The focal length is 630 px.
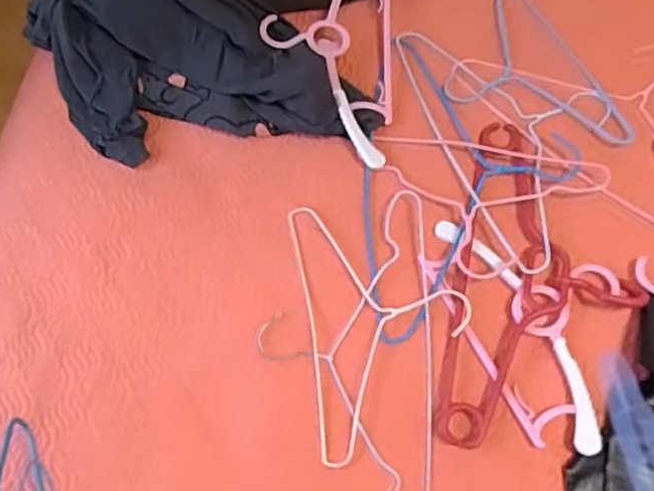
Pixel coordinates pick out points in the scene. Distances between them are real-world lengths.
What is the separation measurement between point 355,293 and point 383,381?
10.2cm

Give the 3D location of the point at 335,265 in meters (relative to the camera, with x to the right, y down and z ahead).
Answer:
(0.009, 0.023, 0.734)

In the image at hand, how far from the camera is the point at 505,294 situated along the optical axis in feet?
2.37

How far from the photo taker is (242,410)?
69.2cm

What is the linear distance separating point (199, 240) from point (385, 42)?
36.7 centimetres

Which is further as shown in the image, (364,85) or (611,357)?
(364,85)

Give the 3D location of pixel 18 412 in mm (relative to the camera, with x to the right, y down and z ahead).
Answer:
(-340, 185, 682)

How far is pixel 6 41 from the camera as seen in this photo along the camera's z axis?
165.5 centimetres

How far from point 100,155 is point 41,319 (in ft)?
0.70

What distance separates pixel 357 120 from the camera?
0.79m

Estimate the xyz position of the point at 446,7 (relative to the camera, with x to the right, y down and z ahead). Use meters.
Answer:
(0.167, -0.332, 0.893)

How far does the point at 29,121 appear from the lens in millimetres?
806

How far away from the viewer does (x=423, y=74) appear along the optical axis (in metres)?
0.84

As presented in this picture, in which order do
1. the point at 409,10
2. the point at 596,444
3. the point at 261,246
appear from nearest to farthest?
the point at 596,444
the point at 261,246
the point at 409,10

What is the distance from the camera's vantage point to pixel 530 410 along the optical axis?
66.4cm

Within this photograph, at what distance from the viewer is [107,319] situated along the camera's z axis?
0.73 metres

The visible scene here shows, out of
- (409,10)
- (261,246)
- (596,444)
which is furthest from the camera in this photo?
(409,10)

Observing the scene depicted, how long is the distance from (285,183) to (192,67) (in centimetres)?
19.6

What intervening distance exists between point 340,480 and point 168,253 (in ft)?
1.05

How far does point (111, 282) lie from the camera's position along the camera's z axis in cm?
73.9

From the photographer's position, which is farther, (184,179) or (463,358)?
(184,179)

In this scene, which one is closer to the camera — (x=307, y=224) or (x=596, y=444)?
(x=596, y=444)

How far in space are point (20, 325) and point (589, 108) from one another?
0.73 meters
